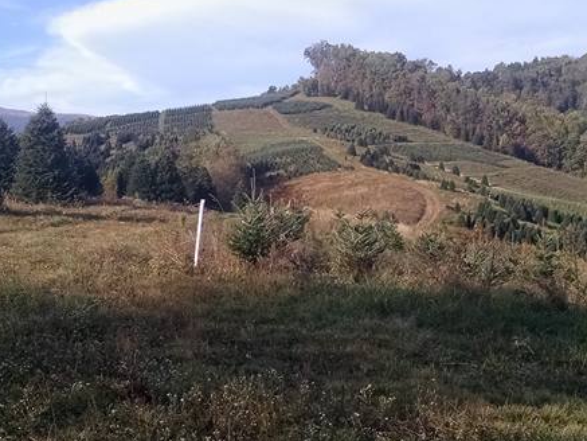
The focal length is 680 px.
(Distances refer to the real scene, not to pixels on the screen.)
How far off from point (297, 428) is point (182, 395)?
0.83m

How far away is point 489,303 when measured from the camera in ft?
24.4

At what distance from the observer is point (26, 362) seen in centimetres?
452

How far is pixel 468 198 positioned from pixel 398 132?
3225cm

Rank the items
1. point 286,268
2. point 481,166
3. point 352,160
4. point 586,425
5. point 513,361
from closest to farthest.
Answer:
1. point 586,425
2. point 513,361
3. point 286,268
4. point 352,160
5. point 481,166

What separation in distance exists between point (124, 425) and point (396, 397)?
171 centimetres

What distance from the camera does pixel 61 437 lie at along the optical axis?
3459 millimetres

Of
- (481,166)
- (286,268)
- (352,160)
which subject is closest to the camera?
(286,268)

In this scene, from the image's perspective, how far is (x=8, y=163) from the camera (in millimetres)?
31455

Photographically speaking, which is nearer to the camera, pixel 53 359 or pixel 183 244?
pixel 53 359

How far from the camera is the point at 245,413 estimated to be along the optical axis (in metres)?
3.81

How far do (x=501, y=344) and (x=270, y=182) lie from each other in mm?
45738

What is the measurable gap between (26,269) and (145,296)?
226cm

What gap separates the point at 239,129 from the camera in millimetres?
73575

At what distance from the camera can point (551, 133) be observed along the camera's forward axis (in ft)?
268

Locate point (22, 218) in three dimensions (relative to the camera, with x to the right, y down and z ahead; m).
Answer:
(-6.25, -0.04, 15.22)

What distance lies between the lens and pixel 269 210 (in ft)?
31.7

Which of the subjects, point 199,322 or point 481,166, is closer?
point 199,322

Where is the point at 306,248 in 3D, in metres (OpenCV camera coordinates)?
(0.17, 0.39, 9.70)

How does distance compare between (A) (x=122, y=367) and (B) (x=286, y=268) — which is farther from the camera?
(B) (x=286, y=268)

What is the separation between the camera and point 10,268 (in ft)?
27.5

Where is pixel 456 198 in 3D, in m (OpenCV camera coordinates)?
(10.51, -1.43, 45.30)

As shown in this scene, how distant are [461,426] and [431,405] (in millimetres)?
282
